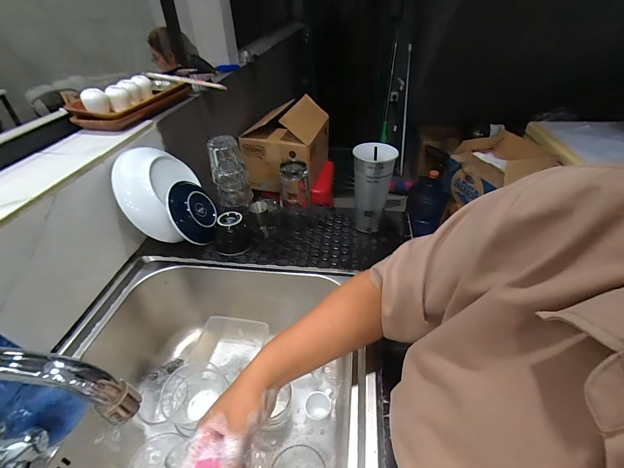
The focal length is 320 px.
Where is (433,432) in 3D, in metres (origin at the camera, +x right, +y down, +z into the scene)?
(0.097, 0.158, 0.250)

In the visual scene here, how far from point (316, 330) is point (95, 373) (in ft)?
0.791

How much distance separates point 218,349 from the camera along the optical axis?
0.722 meters

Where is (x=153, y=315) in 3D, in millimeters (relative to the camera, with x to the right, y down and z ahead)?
(-347, 179, 707)

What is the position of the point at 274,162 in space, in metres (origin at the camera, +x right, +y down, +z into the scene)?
(-0.143, -0.277, 1.232)

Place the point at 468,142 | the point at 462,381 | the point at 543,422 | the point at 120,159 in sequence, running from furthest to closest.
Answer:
the point at 468,142
the point at 120,159
the point at 462,381
the point at 543,422

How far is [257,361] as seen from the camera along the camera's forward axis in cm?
39.1

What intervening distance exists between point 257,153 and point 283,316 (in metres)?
0.705

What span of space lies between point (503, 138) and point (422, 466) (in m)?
1.975

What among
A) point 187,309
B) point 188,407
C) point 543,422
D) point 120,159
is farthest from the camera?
point 187,309

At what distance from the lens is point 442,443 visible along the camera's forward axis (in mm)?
238

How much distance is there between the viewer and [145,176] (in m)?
0.622

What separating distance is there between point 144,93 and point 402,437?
0.860m

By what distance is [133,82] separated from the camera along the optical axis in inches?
29.37

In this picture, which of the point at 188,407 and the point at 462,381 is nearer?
the point at 462,381

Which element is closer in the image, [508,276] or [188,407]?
[508,276]

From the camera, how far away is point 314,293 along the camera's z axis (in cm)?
65.9

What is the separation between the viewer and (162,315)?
0.710 m

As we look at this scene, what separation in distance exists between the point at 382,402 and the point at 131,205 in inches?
21.68

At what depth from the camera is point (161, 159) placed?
65.4 centimetres

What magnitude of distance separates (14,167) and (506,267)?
72.1cm

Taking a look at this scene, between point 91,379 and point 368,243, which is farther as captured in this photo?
point 368,243

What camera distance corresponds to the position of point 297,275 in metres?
0.641
